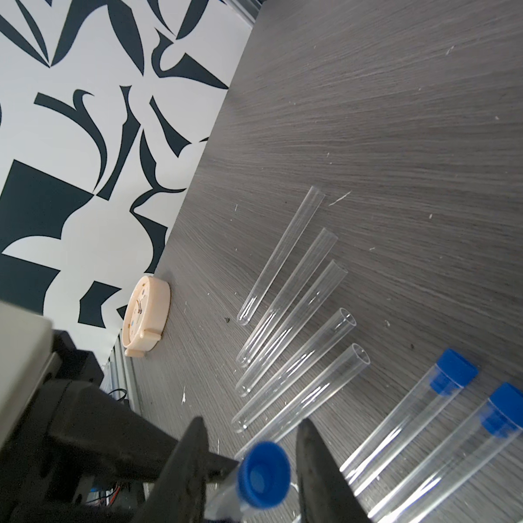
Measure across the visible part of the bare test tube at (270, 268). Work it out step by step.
Physical size ≈ 16.0 cm
Opposite edges: (238, 322), (319, 189)
Size in pixels = √((319 − 238)² + (322 − 189)²) = 156 px
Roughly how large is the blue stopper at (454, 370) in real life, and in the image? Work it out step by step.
Physical size ≈ 2.2 cm
Opposite edges: (436, 392), (464, 358)
Size in pixels = √((464 − 436)² + (392 − 358)²) = 44 px
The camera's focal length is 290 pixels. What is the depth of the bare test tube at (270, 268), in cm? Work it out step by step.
Depth = focal length × physical size ÷ size in pixels = 290 × 16.0 ÷ 156 = 29.7 cm
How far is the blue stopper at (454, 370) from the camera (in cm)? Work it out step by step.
Depth = focal length × physical size ÷ size in pixels = 290 × 2.2 ÷ 44 = 14.5 cm
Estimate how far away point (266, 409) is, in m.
0.261
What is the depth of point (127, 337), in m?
0.537
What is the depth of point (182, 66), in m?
0.606
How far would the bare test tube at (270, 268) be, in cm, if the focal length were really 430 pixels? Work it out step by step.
Depth = focal length × physical size ÷ size in pixels = 430 × 16.0 ÷ 156 = 44.1 cm
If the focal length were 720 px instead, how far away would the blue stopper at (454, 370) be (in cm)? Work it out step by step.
Depth = focal length × physical size ÷ size in pixels = 720 × 2.2 ÷ 44 = 36.0 cm
